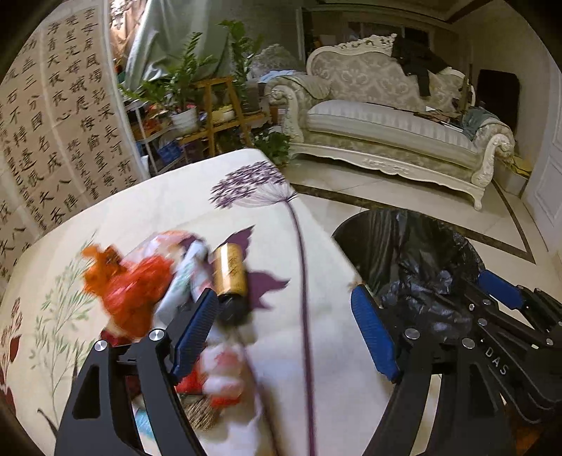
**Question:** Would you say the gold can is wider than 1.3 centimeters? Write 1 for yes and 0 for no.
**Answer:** 1

